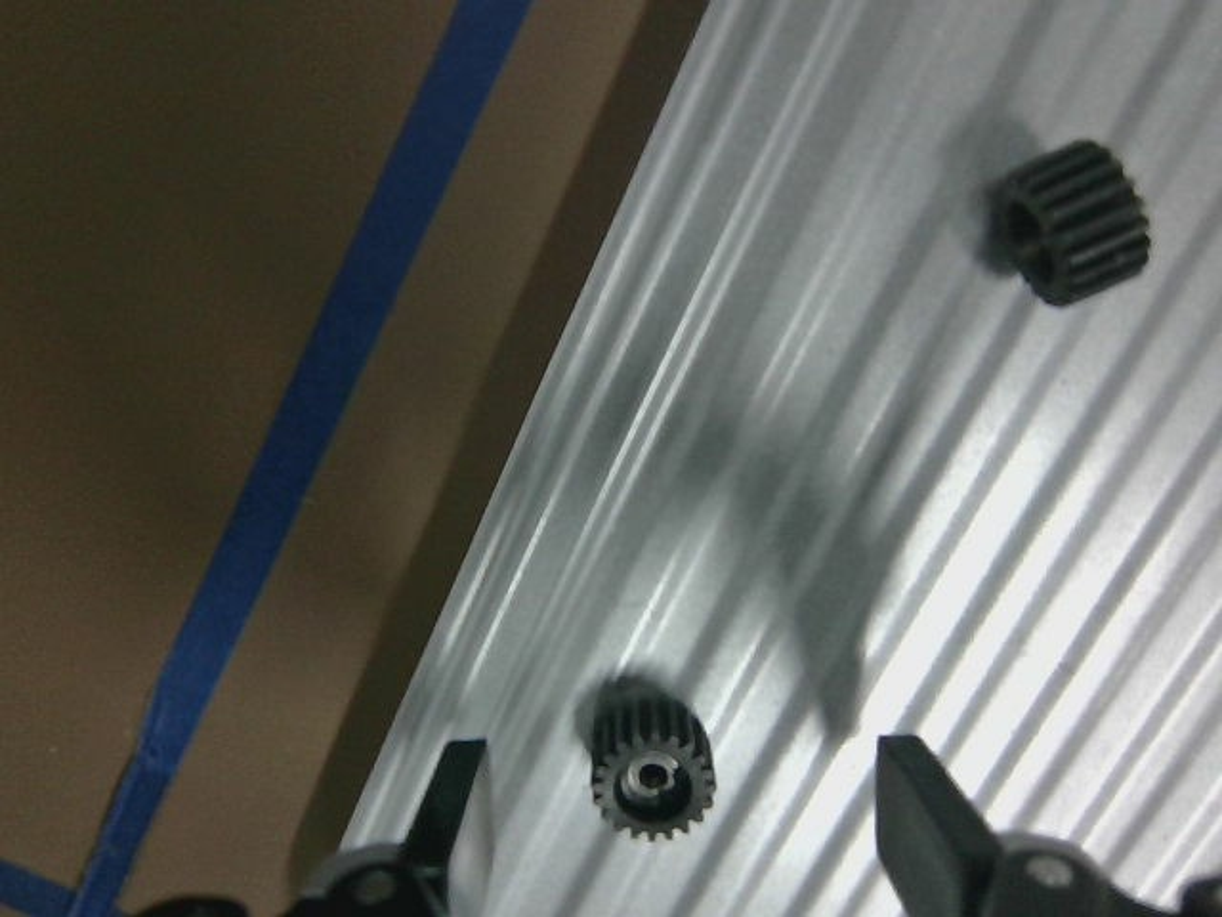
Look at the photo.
### How wide is the small black toothed bearing gear at pixel 1072,218 where the fingers would close on it?
2.0 cm

### How far is the small black toothed bearing gear at pixel 1072,218 from where the picture was taken?
12.5 cm

